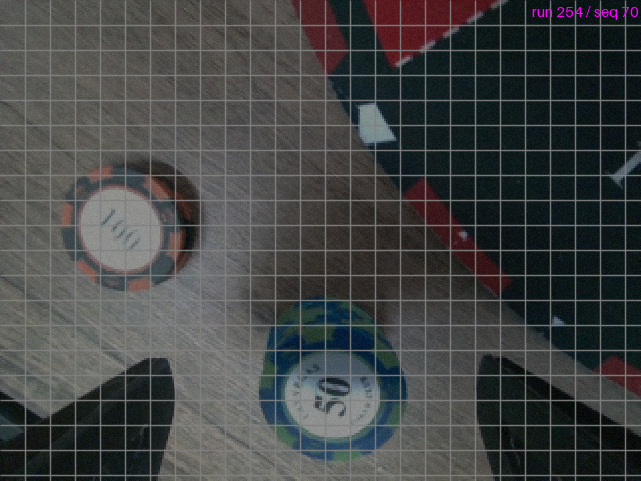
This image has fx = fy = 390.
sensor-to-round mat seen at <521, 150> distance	4.6 inches.
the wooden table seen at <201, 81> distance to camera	4.8 inches.
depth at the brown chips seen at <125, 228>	4.8 inches.
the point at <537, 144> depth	4.5 inches.
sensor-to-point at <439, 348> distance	5.2 inches.
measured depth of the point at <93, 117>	4.9 inches.
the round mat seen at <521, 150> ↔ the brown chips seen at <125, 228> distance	4.8 inches.
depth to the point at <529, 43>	4.3 inches.
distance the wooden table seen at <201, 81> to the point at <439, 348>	4.6 inches.
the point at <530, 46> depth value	4.3 inches.
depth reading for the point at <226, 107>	4.8 inches.
